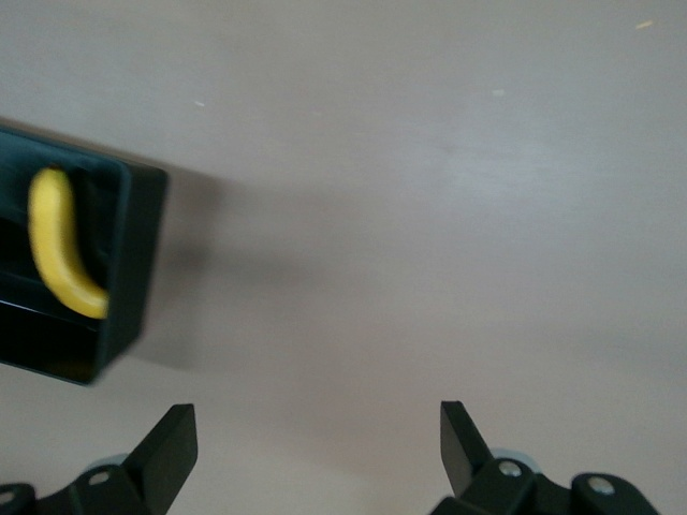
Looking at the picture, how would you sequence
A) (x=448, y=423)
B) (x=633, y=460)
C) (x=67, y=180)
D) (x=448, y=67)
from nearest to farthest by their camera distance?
(x=448, y=423), (x=448, y=67), (x=67, y=180), (x=633, y=460)

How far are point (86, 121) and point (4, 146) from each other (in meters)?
0.106

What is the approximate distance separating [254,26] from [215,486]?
1.906 feet

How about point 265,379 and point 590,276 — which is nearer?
point 590,276

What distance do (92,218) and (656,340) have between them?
0.684m

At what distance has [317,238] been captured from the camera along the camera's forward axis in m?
0.485

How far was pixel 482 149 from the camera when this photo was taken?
1.487 ft

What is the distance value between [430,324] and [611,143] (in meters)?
0.279

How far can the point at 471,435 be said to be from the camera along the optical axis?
12.2cm

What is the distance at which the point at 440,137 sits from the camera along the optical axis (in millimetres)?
454

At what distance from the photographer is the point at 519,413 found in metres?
0.511

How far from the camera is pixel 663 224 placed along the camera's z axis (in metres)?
0.455

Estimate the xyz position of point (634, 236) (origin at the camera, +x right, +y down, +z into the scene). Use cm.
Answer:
(32.2, -2.5, 45.9)

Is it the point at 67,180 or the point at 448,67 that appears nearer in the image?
the point at 448,67

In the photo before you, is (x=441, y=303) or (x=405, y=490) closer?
(x=441, y=303)

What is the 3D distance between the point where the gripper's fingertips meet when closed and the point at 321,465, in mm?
437

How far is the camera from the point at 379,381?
1.693 ft

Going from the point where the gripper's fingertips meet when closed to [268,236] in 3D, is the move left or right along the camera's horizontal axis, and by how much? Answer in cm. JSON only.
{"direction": "left", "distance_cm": 8.0}

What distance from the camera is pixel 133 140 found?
47.7 centimetres

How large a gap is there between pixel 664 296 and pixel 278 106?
48.8 cm

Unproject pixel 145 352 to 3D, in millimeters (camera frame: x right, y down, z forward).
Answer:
(-258, 120, 531)

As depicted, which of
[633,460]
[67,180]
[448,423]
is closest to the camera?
[448,423]

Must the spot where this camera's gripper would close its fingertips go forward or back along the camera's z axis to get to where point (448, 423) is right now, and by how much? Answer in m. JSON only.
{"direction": "back", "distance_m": 0.029}

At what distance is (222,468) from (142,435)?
11.7 centimetres

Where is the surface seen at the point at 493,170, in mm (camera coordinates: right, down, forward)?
(162, -98, 456)

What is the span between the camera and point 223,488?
56.3 cm

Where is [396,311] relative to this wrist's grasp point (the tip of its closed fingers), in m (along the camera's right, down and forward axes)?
(0.071, 0.003, 0.333)
